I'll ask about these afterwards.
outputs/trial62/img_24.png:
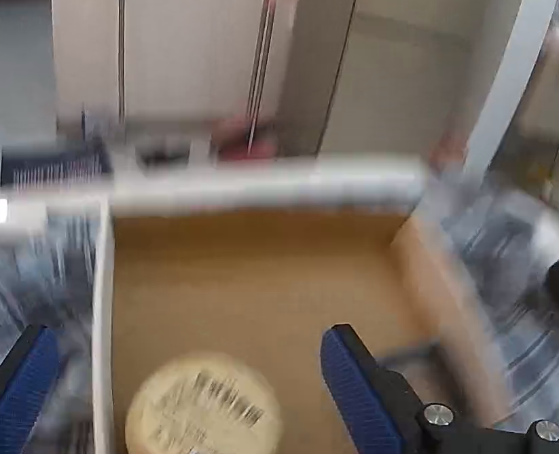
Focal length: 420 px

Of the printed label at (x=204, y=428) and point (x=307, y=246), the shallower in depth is the printed label at (x=204, y=428).
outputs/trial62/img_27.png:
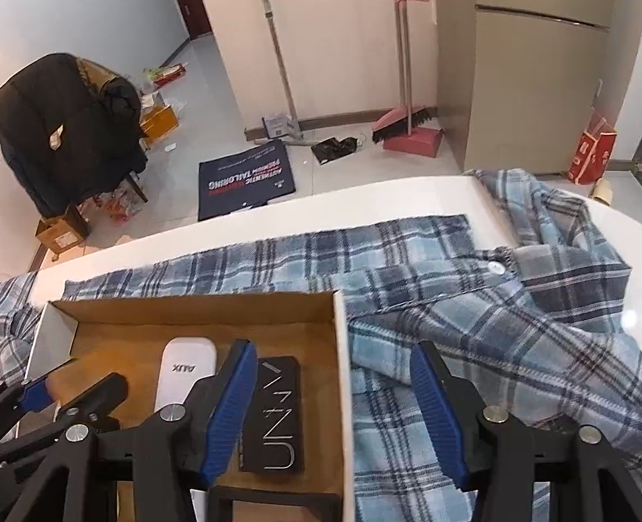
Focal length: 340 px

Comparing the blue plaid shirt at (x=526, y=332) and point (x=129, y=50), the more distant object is point (x=129, y=50).
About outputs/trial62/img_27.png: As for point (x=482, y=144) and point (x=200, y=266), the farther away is point (x=482, y=144).
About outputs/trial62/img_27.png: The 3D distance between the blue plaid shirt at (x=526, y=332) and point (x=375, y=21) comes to 140.8cm.
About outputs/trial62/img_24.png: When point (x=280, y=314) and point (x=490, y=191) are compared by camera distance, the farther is point (x=490, y=191).
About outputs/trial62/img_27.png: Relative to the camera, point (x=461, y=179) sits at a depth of 28.6cm.
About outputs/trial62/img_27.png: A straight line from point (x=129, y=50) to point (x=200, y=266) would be 314.4cm long.
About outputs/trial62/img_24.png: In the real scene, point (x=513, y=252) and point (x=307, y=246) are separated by 20.5cm, point to point.
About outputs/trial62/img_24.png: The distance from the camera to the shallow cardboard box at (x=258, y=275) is 29.4cm.
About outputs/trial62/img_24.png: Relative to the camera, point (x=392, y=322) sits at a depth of 29.7cm.
